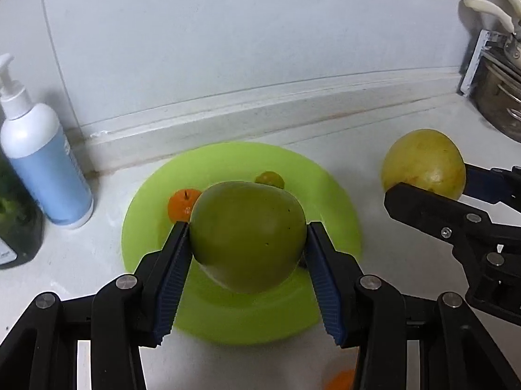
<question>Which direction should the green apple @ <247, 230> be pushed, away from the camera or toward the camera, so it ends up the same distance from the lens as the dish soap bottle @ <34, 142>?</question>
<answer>Away from the camera.</answer>
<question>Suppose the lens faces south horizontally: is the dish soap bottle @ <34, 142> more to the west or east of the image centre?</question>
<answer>East.</answer>
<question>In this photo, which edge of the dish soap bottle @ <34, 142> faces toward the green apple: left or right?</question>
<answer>Right.</answer>
